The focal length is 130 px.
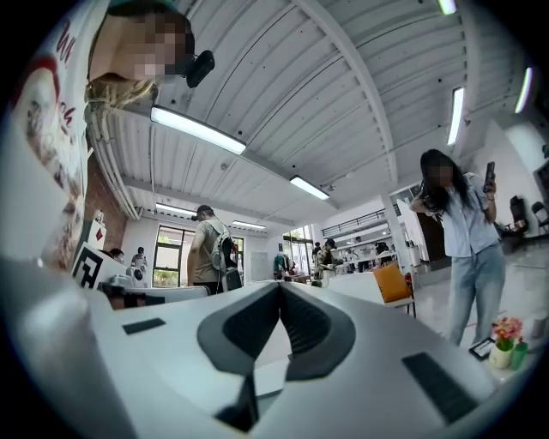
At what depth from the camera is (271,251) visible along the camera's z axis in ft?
18.480

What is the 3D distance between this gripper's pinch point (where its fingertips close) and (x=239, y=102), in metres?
1.962

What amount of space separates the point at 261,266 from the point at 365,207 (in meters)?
5.156

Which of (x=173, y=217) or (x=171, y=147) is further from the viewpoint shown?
(x=173, y=217)

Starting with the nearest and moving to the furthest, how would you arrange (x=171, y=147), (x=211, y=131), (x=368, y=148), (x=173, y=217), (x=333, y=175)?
1. (x=211, y=131)
2. (x=171, y=147)
3. (x=368, y=148)
4. (x=333, y=175)
5. (x=173, y=217)

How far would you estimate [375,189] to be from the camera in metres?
3.238

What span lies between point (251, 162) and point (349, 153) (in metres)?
1.849

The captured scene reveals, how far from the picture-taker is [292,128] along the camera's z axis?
167.7 centimetres

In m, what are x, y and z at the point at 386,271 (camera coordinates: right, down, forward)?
(1.467, 0.727, 1.374)

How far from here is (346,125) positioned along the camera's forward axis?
1.599 metres

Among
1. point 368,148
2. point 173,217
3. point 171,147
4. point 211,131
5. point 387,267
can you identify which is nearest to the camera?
point 211,131

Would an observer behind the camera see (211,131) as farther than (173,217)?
No

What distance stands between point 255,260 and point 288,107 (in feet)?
16.382

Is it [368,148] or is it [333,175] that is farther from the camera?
[333,175]

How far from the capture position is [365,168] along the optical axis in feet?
8.229

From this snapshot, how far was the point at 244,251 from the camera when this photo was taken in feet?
16.252

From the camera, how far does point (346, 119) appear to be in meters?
1.504

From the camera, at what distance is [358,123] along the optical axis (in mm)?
1546

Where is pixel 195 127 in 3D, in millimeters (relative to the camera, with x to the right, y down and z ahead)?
(-957, -1039, 1124)

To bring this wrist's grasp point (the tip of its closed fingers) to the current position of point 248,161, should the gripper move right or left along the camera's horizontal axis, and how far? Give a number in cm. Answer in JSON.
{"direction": "left", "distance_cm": 49.3}

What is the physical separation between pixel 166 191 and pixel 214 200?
127.5 centimetres

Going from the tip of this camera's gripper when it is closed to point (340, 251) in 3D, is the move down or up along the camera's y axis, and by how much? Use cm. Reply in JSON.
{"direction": "down", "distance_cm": 95.9}

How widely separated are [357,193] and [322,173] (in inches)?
65.84

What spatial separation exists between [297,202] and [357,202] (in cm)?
189.3

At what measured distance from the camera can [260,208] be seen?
4041 mm

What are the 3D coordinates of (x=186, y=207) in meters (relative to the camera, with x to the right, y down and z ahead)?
(-2.929, -0.328, 3.540)

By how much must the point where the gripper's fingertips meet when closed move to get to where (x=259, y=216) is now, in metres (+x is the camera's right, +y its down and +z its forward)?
(-0.653, -0.113, 4.174)
